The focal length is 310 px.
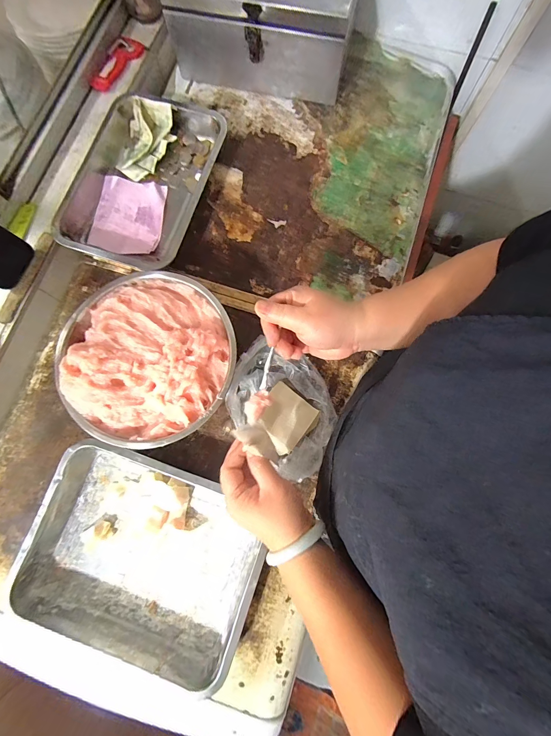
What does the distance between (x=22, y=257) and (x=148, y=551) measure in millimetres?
484

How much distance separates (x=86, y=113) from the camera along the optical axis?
21.61 inches

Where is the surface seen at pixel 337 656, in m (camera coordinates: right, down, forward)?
(0.056, 0.257, 0.278)

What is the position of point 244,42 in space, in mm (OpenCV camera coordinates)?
(-52, -538, 515)

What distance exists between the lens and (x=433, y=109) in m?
0.587

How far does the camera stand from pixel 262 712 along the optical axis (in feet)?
1.366

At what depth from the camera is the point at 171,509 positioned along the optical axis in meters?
0.439

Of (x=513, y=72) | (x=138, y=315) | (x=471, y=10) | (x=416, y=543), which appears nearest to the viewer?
(x=416, y=543)

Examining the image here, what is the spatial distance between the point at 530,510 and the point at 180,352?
36.5cm

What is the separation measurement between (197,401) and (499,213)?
1040mm

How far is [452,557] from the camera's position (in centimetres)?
19.0

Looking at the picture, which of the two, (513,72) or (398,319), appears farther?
(513,72)

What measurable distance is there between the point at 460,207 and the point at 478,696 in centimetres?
111.6

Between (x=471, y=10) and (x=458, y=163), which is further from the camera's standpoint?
(x=458, y=163)

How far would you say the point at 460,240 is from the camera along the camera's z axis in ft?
3.410

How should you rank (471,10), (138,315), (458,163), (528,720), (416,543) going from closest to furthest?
(528,720) < (416,543) < (138,315) < (471,10) < (458,163)

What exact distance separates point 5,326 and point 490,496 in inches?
25.13

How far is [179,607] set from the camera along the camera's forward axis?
1.435 ft

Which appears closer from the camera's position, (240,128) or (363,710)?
(363,710)

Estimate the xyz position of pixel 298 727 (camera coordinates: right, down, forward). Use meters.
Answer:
(0.085, 1.312, 1.136)

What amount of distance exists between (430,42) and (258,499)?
869 millimetres

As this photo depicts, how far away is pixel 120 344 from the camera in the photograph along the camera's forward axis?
0.407 meters

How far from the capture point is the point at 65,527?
1.496 ft
